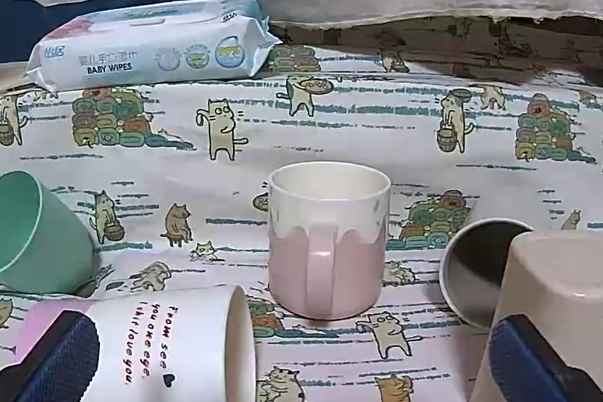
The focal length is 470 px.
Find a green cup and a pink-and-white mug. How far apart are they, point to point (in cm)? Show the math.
Green cup: at (51, 254), depth: about 32.0 cm
Pink-and-white mug: at (328, 210), depth: about 28.1 cm
Difference in the image plane: about 21.0 cm
Depth difference = 32.0 - 28.1 = 3.9 cm
Distance = sqrt(difference in the image plane^2 + depth difference^2) = sqrt(21.0^2 + 3.9^2) = 21.4 cm
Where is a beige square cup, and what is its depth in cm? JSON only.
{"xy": [585, 288], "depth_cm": 14.8}
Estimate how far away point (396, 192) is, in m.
0.40
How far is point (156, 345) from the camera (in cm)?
17.6
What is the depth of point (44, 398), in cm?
7.7
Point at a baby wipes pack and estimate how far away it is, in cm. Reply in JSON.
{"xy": [189, 38], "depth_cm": 35.6}
